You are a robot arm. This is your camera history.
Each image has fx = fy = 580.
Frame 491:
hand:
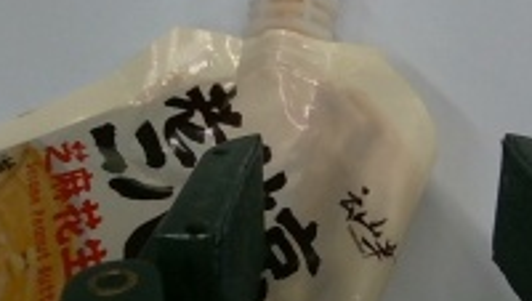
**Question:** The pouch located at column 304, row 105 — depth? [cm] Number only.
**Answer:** 12.7

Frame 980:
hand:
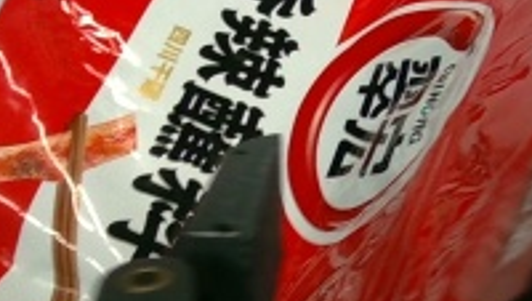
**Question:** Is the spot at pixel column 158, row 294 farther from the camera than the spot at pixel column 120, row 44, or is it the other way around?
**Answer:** spot at pixel column 120, row 44

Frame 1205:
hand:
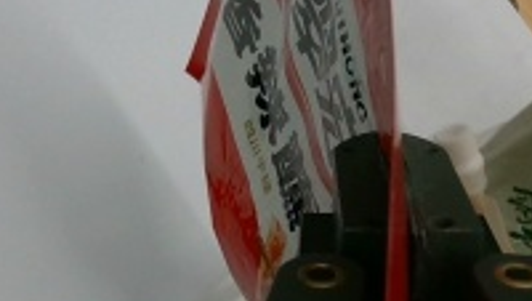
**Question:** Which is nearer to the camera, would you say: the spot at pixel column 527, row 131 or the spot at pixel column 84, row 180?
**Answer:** spot at pixel column 527, row 131

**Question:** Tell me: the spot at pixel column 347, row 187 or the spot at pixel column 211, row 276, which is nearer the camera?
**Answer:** spot at pixel column 347, row 187

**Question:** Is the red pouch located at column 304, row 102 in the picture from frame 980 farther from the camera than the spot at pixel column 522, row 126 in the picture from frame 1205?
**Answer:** No

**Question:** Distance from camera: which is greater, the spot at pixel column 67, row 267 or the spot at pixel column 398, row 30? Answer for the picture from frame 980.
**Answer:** spot at pixel column 398, row 30

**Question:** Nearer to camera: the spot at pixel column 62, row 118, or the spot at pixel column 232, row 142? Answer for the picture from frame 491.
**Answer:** spot at pixel column 232, row 142

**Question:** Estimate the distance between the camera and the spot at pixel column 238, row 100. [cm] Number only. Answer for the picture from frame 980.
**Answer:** 17.3

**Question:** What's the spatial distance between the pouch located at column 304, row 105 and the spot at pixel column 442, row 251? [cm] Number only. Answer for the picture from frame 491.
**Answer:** 4.4

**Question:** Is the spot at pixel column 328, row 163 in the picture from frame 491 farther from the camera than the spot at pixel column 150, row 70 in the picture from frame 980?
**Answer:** No

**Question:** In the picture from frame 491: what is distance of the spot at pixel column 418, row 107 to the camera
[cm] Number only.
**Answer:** 12.1

